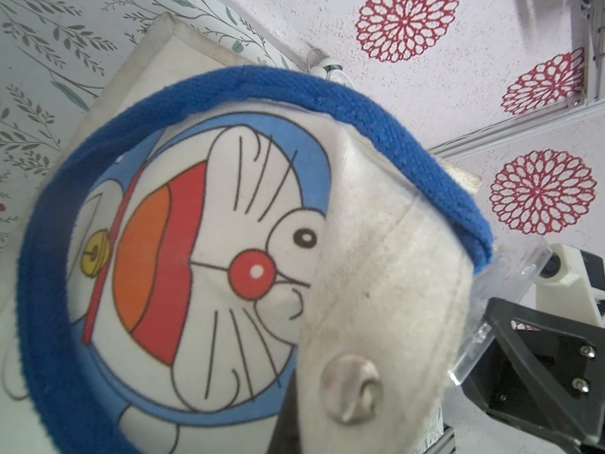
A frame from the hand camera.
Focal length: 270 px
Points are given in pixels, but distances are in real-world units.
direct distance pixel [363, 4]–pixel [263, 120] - 46 cm
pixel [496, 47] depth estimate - 52 cm
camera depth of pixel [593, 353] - 16 cm
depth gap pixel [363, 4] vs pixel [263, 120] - 32 cm
